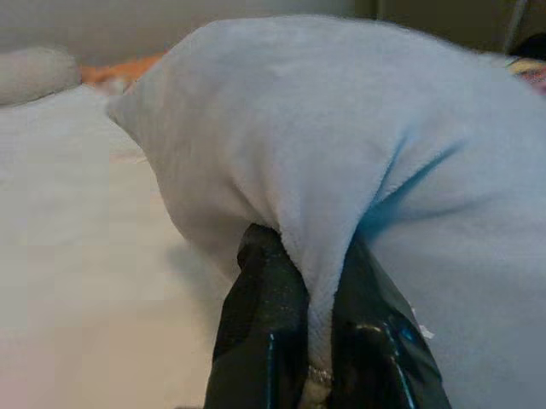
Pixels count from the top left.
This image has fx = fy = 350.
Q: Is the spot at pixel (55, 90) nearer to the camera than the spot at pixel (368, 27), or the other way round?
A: The spot at pixel (368, 27).
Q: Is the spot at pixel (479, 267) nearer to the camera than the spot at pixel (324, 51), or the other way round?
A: The spot at pixel (479, 267).
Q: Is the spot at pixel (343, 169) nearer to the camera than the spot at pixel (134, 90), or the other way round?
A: The spot at pixel (343, 169).
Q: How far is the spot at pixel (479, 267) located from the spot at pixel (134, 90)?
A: 23.6cm.
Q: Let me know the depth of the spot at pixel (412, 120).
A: 9.4cm.
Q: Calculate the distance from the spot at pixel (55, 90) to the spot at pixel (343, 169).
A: 110.6cm.
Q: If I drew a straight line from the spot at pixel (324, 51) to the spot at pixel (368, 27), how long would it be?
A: 3.5cm.
